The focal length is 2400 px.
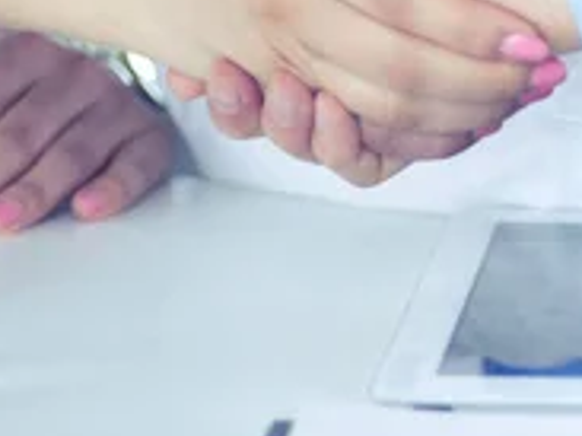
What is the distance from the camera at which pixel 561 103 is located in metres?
1.17

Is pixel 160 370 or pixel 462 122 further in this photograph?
pixel 462 122

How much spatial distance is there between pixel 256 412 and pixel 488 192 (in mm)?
319

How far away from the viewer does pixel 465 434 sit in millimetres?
777

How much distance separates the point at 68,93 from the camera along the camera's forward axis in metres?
1.16

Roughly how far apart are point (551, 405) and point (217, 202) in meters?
0.34

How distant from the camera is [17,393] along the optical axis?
86cm

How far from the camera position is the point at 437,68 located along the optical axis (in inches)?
39.6

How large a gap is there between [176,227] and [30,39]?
0.18 m

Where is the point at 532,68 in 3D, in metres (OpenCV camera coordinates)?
(0.10, -0.06, 1.00)

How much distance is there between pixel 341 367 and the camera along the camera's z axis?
876 millimetres

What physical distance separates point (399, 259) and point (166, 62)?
18 cm

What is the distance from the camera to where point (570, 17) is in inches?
36.4

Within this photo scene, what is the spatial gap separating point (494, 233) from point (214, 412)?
0.72 feet

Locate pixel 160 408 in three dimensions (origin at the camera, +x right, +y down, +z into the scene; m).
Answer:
(-0.04, 0.07, 0.84)

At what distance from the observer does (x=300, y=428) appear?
2.58 ft

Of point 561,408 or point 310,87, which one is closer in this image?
point 561,408

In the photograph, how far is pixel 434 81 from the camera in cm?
101

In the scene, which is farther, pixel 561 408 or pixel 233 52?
pixel 233 52

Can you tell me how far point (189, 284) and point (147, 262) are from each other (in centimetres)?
4

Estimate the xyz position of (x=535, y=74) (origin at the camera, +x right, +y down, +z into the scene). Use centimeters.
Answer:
(10, -6, 100)
